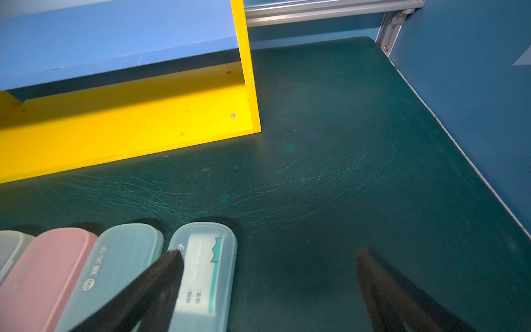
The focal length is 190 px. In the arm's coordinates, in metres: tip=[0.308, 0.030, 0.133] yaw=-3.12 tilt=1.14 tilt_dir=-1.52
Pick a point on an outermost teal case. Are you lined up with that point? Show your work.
Outermost teal case: at (207, 272)
Going straight down, the gripper lands at: (275, 289)
Offset right in the picture: about -0.071 m
Offset up in the picture: about 0.012 m
Picture right, in the arm's axes = (cos(yaw), sin(yaw)) = (cos(-3.12), sin(-3.12)) = (-1.000, -0.022)
Picture up, in the arm's axes = (-sin(yaw), cos(yaw)) = (0.022, -1.000)
Move = offset right * picture right + offset up * picture up = -0.071 * (-1.000, -0.022) + 0.012 * (0.022, -1.000) = (0.071, -0.010) m
Target = tip + move = (0.308, 0.030) + (0.071, -0.010) = (0.379, 0.020) m
Distance to move = sqrt(0.071^2 + (-0.010)^2) = 0.072 m
Lined up (within 0.02 m)? 0.072 >= 0.02, so no
